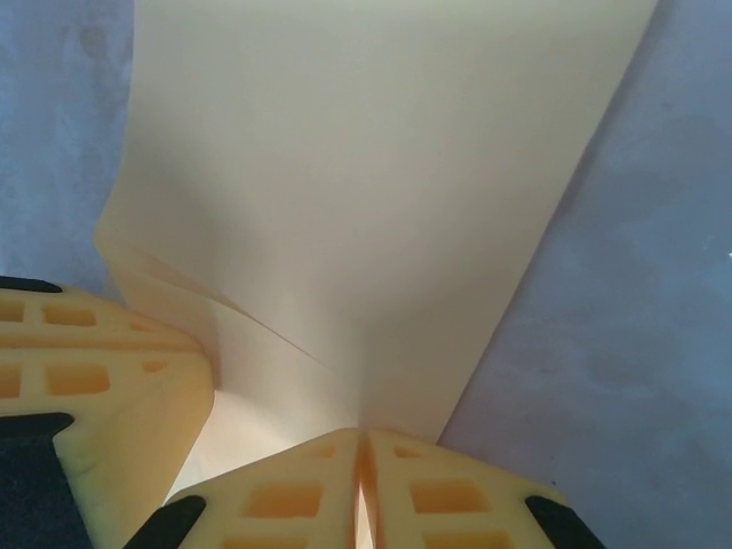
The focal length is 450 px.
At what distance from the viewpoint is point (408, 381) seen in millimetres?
86

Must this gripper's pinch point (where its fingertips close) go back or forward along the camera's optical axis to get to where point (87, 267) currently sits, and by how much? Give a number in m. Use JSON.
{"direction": "forward", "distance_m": 0.029}

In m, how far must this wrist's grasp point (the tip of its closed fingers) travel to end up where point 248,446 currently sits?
0.033

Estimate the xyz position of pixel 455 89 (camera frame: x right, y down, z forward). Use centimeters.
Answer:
(1.4, -3.0, 7.1)

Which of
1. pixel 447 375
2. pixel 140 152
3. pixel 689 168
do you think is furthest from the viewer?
pixel 140 152

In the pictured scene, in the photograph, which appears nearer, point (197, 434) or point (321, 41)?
point (321, 41)

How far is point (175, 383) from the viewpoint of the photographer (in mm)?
92

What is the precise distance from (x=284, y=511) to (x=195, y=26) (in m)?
0.093

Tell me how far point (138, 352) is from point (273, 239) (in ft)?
0.122

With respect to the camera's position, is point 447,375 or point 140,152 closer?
point 447,375

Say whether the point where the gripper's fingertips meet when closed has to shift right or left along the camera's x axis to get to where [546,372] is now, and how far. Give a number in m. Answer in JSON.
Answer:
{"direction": "right", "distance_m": 0.029}

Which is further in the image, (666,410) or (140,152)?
(140,152)

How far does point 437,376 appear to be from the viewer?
8.3 centimetres

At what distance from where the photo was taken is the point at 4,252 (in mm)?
139

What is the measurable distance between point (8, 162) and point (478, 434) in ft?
0.479

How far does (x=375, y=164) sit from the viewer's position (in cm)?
8.0

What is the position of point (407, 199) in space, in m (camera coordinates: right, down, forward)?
(0.007, -0.014, 0.078)

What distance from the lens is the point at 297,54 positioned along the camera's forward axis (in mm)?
82

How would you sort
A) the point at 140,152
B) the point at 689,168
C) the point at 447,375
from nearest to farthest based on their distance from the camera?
the point at 689,168, the point at 447,375, the point at 140,152

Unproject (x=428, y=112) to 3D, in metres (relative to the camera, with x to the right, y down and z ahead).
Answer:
(0.010, -0.027, 0.074)

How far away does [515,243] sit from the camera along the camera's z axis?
0.236 ft

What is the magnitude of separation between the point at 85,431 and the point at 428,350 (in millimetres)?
58

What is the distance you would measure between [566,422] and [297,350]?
53 millimetres

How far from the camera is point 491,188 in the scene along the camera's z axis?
0.236 ft

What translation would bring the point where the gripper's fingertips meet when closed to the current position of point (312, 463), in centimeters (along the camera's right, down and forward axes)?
(-0.9, -0.5, -2.0)

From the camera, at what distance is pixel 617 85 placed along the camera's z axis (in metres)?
0.062
